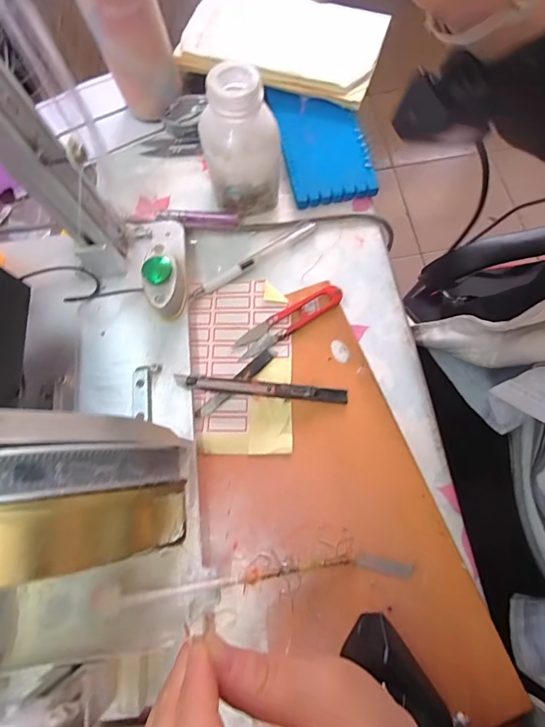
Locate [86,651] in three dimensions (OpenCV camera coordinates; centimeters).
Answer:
(-11.0, 16.9, 26.5)

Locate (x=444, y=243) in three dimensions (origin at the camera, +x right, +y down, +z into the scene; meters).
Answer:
(0.481, -0.338, 1.075)

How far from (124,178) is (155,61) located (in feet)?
0.369

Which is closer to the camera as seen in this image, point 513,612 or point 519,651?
point 519,651

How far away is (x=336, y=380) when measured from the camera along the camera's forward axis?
331 mm

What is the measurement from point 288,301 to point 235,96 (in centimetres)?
16.1

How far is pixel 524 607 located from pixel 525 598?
13mm

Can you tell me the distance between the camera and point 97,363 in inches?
13.03

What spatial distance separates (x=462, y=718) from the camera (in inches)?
10.56

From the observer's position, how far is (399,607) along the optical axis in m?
0.292

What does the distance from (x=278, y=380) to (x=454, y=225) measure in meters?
0.961

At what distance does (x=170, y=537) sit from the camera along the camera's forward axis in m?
0.188

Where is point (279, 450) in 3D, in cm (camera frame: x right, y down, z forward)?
(0.7, 6.4, 32.0)

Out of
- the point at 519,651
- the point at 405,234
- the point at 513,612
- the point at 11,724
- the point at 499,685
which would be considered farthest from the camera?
the point at 405,234

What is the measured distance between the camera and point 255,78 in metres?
0.271

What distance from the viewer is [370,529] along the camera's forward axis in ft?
1.002

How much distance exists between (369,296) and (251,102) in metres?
0.179

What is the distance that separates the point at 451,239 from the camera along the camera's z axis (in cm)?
107.3

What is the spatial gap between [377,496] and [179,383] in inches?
6.82

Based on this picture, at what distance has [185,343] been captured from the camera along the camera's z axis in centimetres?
33.1

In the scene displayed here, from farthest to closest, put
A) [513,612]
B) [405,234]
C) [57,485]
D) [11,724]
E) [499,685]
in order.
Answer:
[405,234] > [513,612] > [499,685] > [11,724] > [57,485]

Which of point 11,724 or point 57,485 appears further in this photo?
point 11,724
